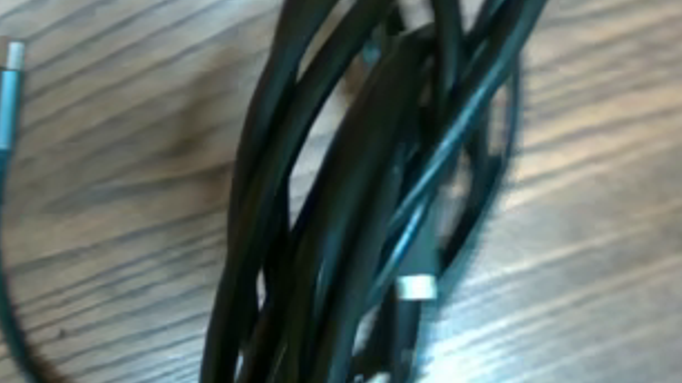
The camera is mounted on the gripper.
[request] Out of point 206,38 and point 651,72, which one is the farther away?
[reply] point 651,72
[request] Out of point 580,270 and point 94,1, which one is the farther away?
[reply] point 580,270
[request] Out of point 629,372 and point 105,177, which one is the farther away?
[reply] point 629,372
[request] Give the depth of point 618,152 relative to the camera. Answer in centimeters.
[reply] 22.8 cm from the camera.
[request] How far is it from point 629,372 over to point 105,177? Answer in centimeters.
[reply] Straight line: 18.2 cm.
